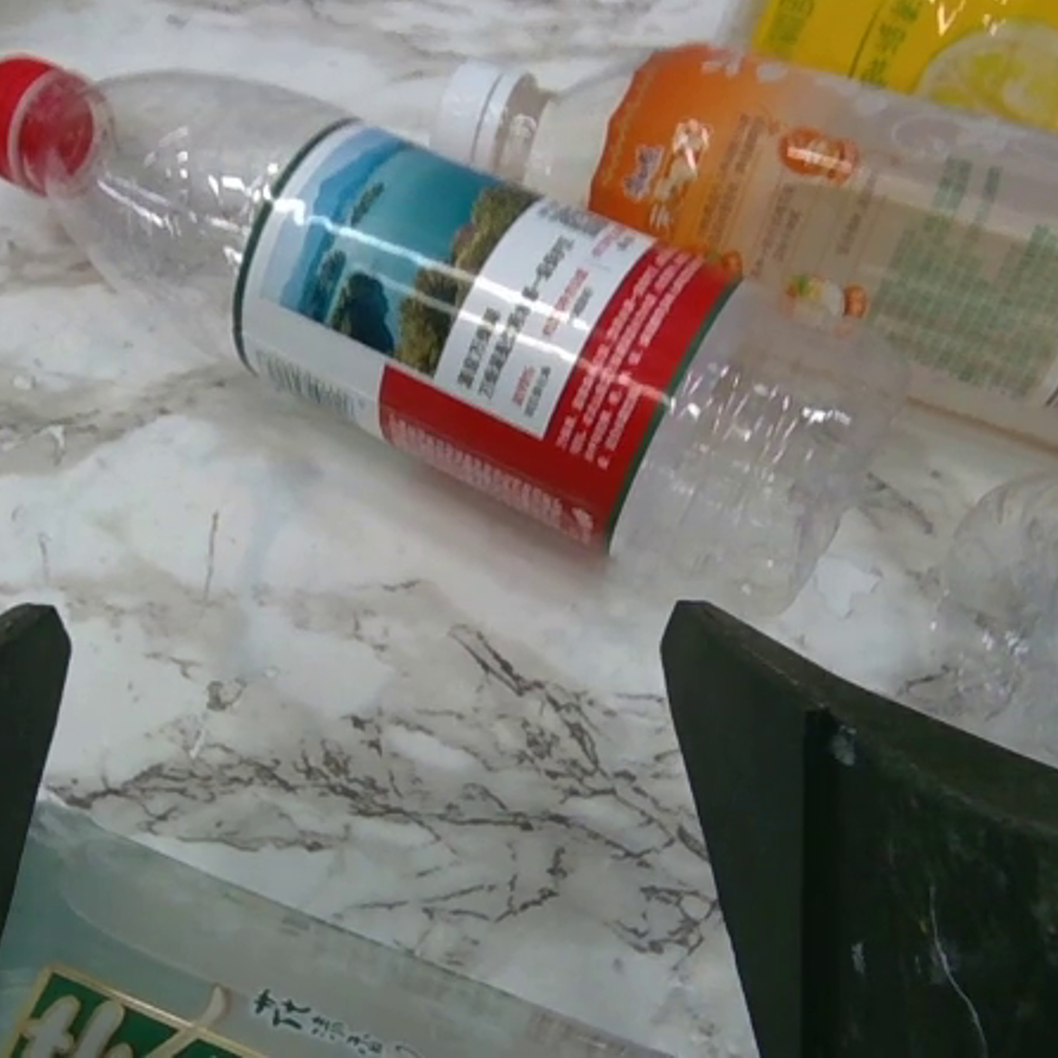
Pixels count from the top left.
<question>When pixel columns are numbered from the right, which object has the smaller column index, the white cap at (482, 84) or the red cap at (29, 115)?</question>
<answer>The white cap</answer>
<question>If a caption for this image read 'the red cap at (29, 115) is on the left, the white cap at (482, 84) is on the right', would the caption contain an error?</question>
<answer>No</answer>
